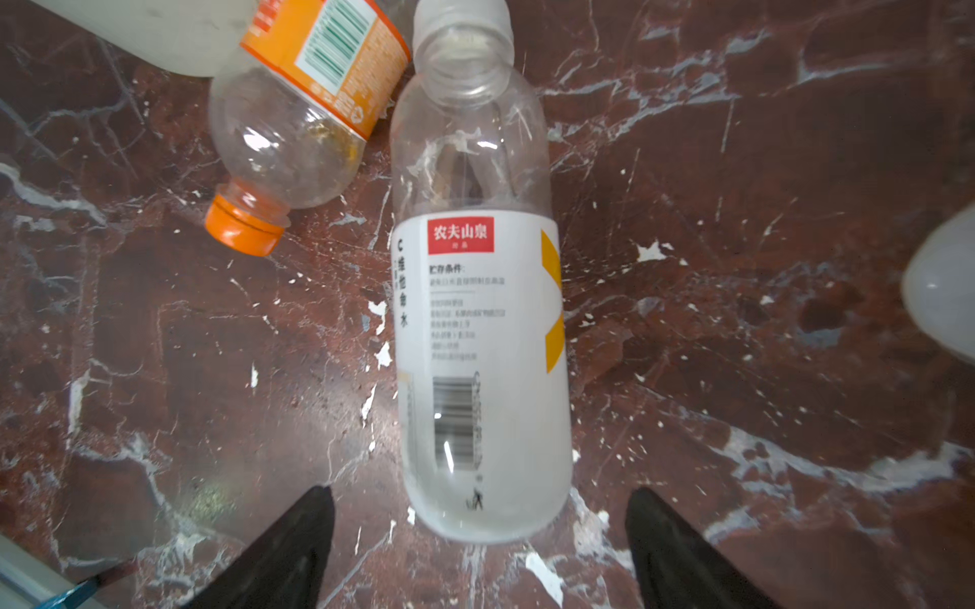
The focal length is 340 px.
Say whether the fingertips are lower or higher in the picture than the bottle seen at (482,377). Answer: Lower.
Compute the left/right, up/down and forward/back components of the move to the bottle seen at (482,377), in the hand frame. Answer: 0.1 centimetres right, 2.2 centimetres up, 2.4 centimetres forward.
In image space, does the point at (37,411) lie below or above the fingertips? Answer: Above.
